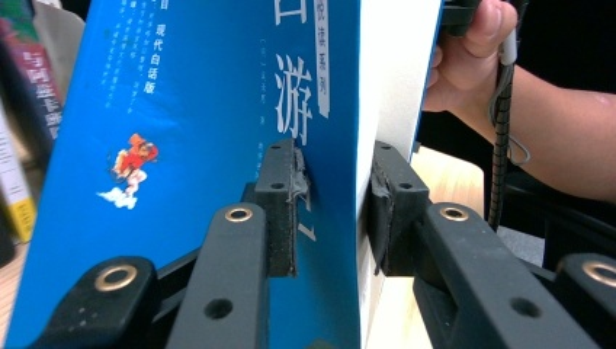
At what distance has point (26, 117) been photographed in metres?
0.227

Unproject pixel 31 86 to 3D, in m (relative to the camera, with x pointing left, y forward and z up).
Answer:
(0.177, 0.200, 0.057)

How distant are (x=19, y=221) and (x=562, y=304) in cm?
32.7

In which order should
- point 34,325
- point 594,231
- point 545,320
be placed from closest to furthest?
point 545,320, point 34,325, point 594,231

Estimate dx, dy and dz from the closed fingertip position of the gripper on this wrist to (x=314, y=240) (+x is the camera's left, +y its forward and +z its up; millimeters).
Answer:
(7, 9, -23)

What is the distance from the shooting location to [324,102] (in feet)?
0.347

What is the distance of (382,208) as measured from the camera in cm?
8.3

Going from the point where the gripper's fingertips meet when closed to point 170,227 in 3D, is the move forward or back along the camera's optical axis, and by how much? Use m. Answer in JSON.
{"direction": "forward", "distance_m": 0.055}

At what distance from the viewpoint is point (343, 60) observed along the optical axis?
9.6 cm

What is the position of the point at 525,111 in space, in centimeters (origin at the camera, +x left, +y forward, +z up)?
(-20.0, 28.8, 5.8)

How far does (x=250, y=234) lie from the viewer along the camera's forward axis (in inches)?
2.64

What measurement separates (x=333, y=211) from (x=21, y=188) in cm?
25.9

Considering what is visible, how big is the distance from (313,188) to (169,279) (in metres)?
0.055

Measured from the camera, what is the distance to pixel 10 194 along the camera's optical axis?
0.754 feet

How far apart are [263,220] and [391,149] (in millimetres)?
53

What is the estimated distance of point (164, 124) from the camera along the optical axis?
17.4 cm

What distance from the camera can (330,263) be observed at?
4.50 inches

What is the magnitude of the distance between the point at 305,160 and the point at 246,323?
68mm

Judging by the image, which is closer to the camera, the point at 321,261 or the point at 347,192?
the point at 347,192

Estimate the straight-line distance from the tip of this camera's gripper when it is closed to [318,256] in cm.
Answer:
3.1

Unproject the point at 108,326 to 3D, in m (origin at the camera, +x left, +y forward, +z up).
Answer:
(0.030, 0.048, -0.023)

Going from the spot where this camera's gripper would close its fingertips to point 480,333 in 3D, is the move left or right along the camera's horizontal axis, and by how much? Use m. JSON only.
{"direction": "right", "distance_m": 0.017}

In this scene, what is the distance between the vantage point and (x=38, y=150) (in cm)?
25.0

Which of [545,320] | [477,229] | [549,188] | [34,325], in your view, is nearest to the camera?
[545,320]

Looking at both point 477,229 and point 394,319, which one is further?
point 394,319

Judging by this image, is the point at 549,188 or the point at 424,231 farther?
the point at 549,188

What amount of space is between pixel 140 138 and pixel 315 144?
0.119 m
